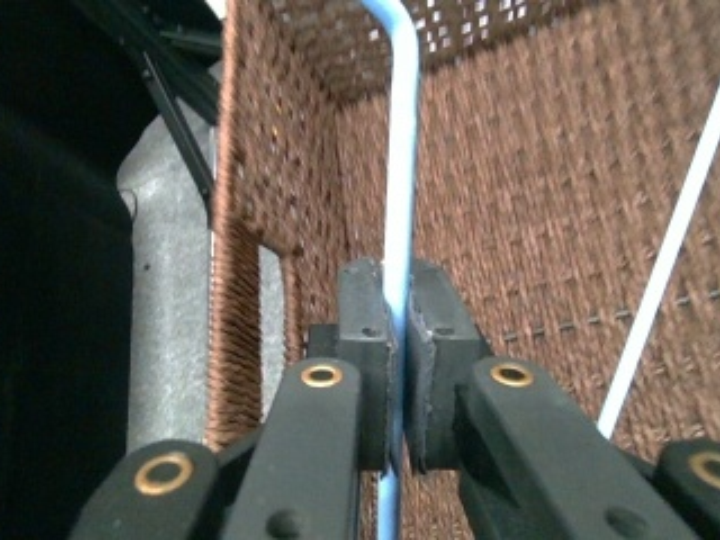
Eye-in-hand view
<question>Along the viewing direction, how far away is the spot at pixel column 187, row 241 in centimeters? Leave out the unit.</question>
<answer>109.3</answer>
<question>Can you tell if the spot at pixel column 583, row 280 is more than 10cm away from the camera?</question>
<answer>yes</answer>
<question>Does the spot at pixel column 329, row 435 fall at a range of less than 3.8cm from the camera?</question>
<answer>no</answer>
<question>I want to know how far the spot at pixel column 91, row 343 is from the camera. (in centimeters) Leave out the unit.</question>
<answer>89.0</answer>
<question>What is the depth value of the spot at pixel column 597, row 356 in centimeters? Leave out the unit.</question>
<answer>22.1</answer>
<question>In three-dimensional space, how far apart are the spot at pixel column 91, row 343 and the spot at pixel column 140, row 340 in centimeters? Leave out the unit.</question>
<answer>15.0</answer>
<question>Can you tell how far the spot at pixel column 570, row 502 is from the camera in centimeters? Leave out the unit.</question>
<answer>5.0</answer>
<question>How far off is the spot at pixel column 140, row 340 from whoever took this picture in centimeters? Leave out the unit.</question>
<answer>103.7</answer>
